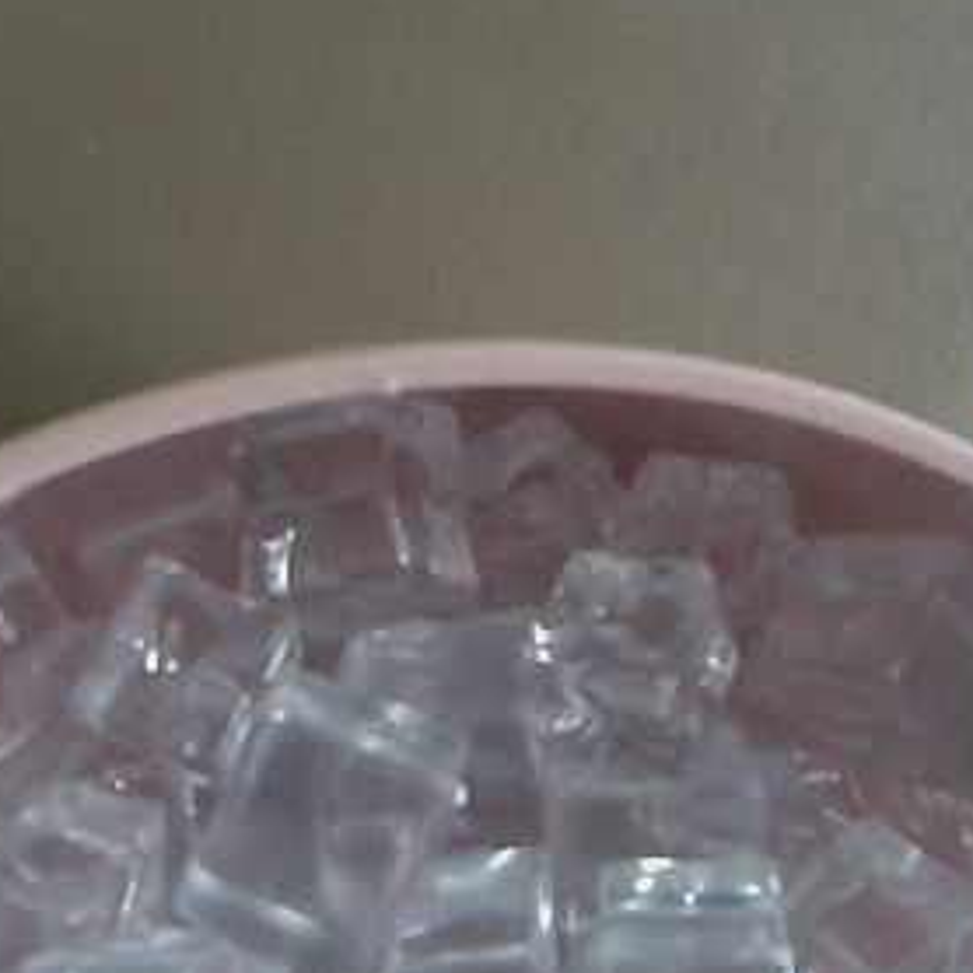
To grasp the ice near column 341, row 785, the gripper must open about 0.022 m.
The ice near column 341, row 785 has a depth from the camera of 0.168 m.
